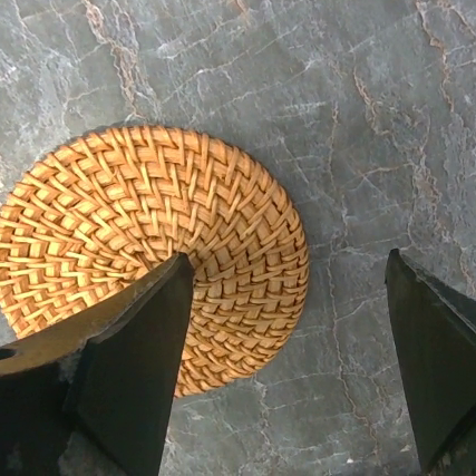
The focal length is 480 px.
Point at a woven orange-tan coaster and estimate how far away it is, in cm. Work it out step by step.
Location: (147, 231)
Edges: (7, 196), (303, 306)
Span in pixels = sqrt((303 - 7)^2 + (306 - 196)^2) = 316 px
Actual span: about 10.0 cm
Distance from the camera = focal length * actual span / span in pixels = 480 * 10.0 / 316 = 15.2 cm
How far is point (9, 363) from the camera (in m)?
0.067
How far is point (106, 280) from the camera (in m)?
0.153
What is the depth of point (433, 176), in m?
0.162
